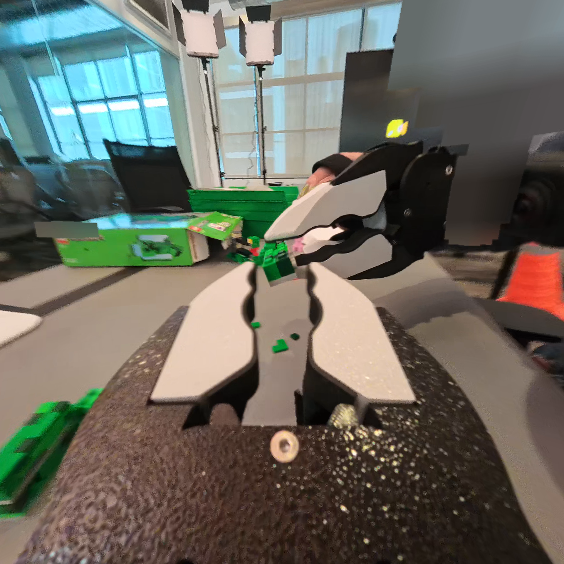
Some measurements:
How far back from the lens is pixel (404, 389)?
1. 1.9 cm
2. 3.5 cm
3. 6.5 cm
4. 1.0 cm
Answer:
3
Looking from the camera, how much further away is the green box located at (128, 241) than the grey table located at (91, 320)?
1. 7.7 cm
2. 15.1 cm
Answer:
2
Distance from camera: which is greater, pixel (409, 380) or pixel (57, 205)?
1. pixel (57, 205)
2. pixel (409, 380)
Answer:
1
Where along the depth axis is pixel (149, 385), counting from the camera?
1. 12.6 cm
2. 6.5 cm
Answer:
2
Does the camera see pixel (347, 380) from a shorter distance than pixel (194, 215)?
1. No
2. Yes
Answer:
2
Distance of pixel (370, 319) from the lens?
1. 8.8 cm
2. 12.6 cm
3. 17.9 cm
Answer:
1
